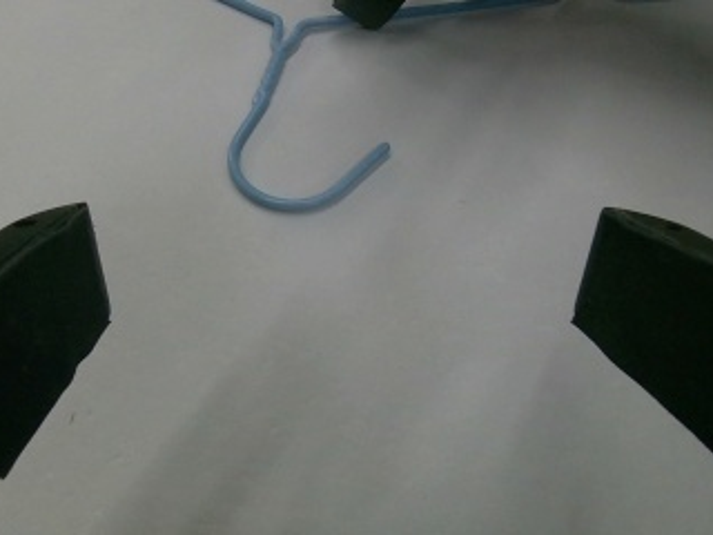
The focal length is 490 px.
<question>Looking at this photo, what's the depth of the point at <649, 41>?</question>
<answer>23.7 cm</answer>
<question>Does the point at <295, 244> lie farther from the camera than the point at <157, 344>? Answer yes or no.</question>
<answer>yes</answer>
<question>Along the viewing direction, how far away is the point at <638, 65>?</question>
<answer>22.8 cm</answer>
